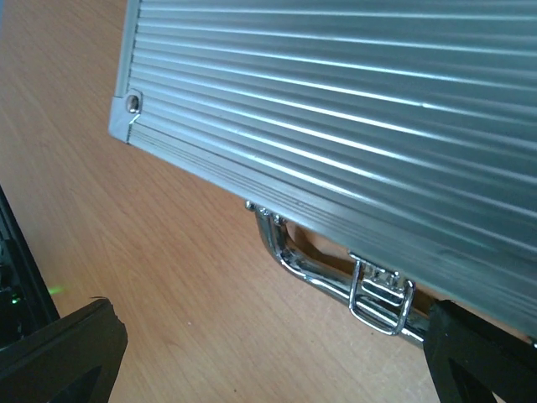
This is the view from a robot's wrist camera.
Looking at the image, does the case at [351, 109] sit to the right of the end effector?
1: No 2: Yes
2
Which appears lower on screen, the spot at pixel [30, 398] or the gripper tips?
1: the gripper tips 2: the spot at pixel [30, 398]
2
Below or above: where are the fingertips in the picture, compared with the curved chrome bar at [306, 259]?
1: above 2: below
2
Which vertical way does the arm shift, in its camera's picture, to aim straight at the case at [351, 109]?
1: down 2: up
2
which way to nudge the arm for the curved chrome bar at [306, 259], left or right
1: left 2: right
2
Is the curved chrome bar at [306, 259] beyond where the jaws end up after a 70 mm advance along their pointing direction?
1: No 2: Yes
1
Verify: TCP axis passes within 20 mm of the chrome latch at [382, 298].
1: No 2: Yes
1
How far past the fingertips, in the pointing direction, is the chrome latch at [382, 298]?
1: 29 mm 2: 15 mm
2
